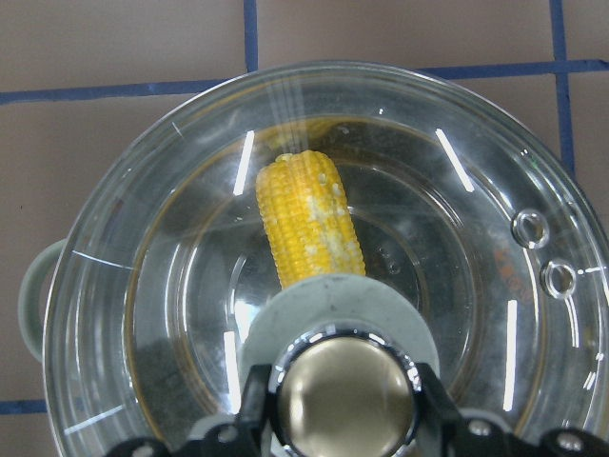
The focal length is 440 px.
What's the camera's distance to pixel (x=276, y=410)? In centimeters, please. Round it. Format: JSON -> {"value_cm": 13}
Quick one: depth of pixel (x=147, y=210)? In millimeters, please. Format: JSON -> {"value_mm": 211}
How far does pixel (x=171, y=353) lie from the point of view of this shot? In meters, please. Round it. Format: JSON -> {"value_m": 0.23}
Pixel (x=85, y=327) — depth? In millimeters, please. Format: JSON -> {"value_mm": 199}
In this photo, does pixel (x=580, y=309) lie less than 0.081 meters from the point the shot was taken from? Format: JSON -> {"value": false}
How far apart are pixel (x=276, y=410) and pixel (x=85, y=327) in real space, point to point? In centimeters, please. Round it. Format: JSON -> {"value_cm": 11}
